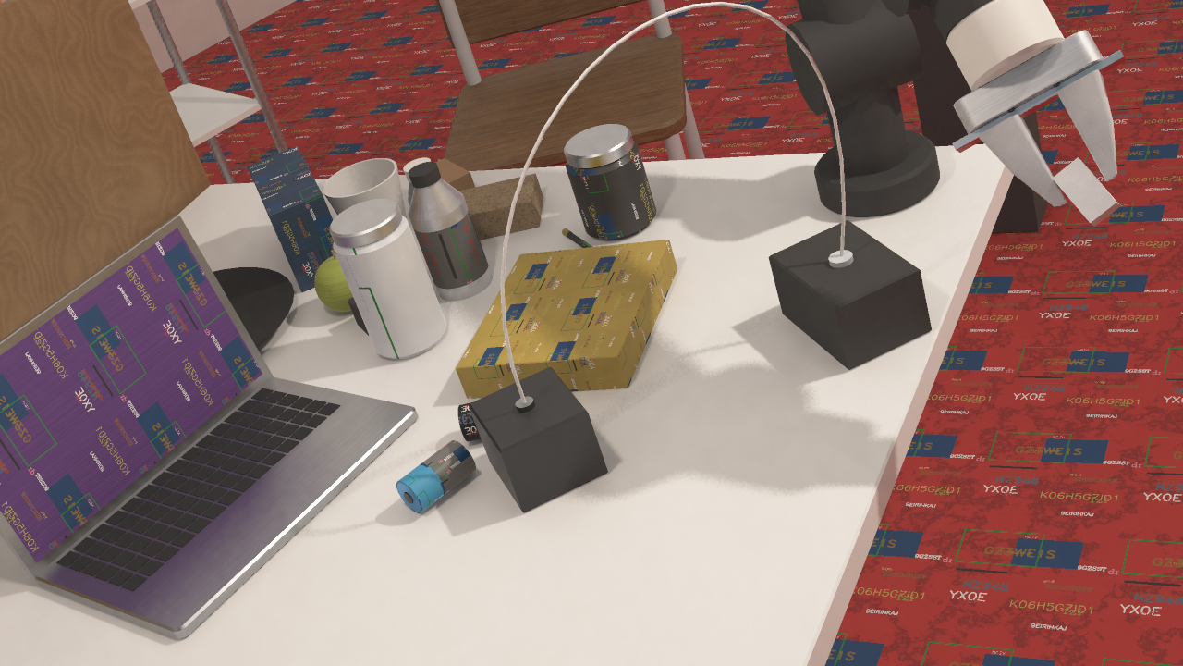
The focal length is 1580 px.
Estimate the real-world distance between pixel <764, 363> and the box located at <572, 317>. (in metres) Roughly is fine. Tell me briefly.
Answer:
A string stretched from pixel <764, 363> to the box located at <572, 317> would measure 0.2m.
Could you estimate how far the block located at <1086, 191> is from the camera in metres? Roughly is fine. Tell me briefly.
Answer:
Seen from the camera, the block located at <1086, 191> lies at a depth of 1.1m.
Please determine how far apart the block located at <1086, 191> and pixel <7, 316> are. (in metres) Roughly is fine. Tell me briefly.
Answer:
The distance from the block located at <1086, 191> to pixel <7, 316> is 1.2m.
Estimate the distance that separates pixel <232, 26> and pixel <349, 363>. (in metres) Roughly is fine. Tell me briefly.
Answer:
The direct distance between pixel <232, 26> and pixel <349, 363> works out to 1.1m.
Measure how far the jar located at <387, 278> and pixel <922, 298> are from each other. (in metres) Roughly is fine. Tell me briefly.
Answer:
The distance from the jar located at <387, 278> to pixel <922, 298> is 0.5m.
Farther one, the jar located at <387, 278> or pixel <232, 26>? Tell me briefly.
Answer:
Looking at the jar located at <387, 278> and pixel <232, 26>, the one further back is pixel <232, 26>.
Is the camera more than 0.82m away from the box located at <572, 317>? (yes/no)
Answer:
yes
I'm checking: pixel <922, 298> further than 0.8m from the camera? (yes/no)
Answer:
yes
